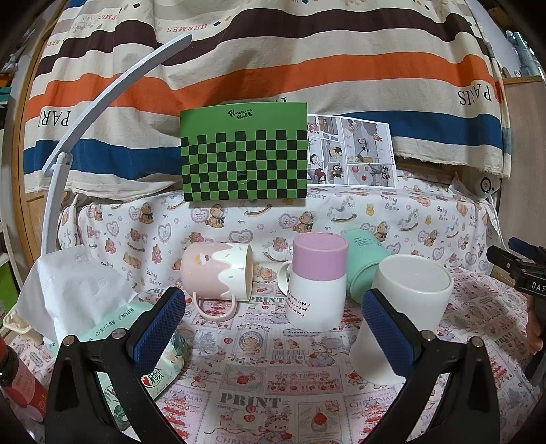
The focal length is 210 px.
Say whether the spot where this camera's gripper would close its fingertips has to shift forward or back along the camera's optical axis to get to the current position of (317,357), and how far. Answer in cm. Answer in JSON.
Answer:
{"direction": "forward", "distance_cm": 6.0}

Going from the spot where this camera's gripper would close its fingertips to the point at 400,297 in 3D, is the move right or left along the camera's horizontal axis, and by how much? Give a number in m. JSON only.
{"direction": "right", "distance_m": 0.094}

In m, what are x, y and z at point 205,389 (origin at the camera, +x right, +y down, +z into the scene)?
(-0.063, 0.152, 0.147)

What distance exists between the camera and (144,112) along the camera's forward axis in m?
0.273

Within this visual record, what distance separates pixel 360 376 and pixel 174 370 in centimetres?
18.2

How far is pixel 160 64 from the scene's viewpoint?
261mm

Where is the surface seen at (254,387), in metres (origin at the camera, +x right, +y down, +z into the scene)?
(-0.017, 0.149, 0.155)

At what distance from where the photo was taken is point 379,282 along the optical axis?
5.84 inches

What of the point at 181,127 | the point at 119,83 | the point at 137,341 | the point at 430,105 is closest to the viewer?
the point at 137,341

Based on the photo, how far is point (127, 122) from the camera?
26.3 centimetres

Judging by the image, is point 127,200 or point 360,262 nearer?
point 360,262

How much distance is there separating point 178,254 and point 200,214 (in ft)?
0.252

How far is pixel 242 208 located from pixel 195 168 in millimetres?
90

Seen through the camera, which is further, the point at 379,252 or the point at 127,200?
the point at 127,200

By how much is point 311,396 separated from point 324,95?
1.617ft

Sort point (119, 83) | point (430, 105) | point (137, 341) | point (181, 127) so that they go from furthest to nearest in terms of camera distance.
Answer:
1. point (430, 105)
2. point (181, 127)
3. point (119, 83)
4. point (137, 341)

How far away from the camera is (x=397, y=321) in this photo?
0.238 ft

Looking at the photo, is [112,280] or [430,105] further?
[430,105]

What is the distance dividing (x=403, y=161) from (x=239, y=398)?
52.9 centimetres

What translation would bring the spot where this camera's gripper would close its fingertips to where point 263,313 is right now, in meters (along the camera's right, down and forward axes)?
(-0.011, 0.080, 0.136)

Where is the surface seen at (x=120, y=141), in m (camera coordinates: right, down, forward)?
(-0.272, -0.155, 0.282)

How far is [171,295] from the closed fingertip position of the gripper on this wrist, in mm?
62

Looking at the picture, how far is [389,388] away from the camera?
0.134 m

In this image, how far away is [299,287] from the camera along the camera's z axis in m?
0.227

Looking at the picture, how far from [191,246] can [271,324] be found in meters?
0.152

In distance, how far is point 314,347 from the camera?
205 millimetres

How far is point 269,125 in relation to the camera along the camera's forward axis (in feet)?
0.813
